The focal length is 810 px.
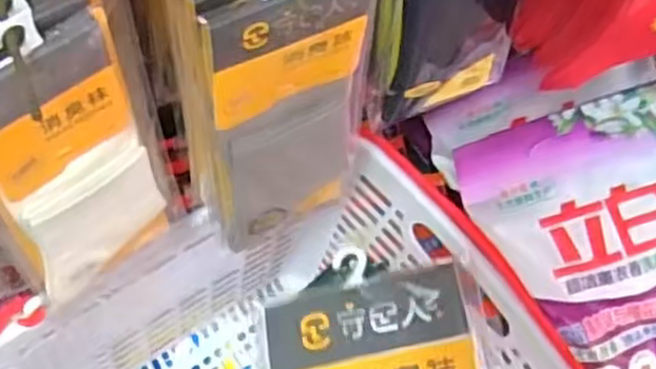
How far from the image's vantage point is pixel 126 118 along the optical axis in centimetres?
43.4

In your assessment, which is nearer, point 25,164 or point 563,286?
point 25,164

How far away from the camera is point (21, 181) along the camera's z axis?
410 millimetres

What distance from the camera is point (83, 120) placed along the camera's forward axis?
408mm

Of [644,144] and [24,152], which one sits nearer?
[24,152]

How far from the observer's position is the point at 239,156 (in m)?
0.47

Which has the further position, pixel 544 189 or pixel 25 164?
pixel 544 189

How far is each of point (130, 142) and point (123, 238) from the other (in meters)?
0.08

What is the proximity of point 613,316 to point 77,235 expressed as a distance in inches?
21.32

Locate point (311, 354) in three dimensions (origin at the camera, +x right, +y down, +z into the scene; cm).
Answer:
(-0.8, 7.6, 36.2)

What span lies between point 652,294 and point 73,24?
25.30 inches

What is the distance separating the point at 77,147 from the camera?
418 mm

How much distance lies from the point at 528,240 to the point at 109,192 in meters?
0.45

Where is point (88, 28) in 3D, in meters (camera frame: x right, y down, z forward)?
(-0.112, -0.073, 0.371)

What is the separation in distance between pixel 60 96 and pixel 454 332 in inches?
8.41

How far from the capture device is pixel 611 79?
0.86 meters

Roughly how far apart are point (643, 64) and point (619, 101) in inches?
2.79

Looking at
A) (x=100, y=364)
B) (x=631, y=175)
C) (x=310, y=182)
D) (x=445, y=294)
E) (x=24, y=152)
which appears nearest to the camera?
(x=445, y=294)

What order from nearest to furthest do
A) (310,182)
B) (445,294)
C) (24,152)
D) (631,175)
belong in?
(445,294)
(24,152)
(310,182)
(631,175)

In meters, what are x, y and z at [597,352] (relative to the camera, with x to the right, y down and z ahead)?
(0.255, 0.159, 0.783)

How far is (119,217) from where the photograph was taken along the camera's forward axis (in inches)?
19.25

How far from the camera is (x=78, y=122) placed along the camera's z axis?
1.333ft

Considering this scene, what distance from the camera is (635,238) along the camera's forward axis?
0.81 m
